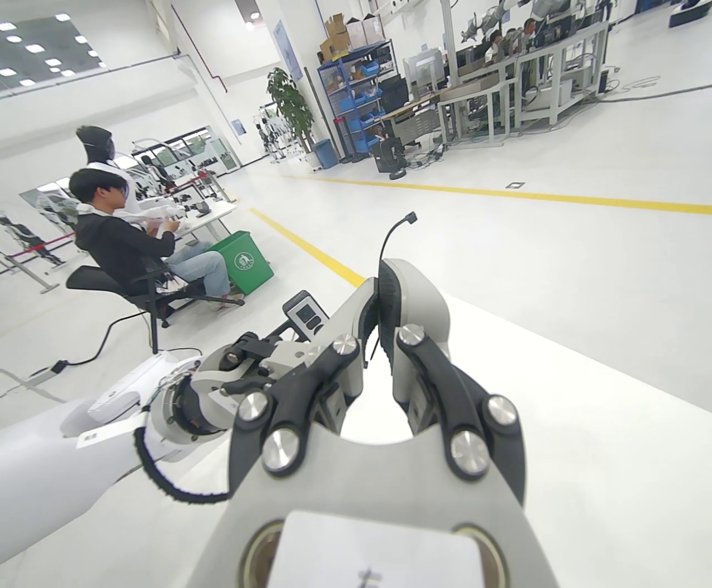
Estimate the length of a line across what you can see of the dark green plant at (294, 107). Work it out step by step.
True size ≈ 52.0 cm
Edge pixels: (282, 115), (305, 101)
Size in the image = sqrt((305 - 282)^2 + (115 - 101)^2) = 27 px
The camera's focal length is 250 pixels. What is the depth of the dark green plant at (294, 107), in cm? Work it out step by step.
Depth = focal length * true size / size in the image = 250 * 52.0 / 27 = 481.5 cm
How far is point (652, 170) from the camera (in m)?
1.742
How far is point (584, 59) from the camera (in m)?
3.065
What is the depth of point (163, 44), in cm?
508.6
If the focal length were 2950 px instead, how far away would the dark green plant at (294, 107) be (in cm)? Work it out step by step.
Depth = focal length * true size / size in the image = 2950 * 52.0 / 27 = 5681.5 cm
